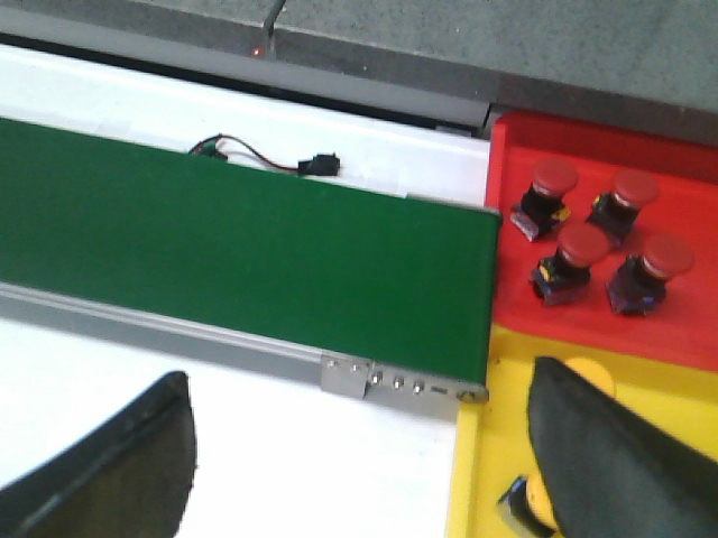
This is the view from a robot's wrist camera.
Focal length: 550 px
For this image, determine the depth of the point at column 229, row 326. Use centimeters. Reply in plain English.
The depth is 37.6cm.
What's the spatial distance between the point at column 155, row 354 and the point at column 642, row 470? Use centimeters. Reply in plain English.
Best guess: 41.6cm.
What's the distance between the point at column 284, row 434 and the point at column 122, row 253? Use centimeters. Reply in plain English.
17.6cm or so.
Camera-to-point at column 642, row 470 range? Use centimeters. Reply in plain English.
7.3cm, roughly.
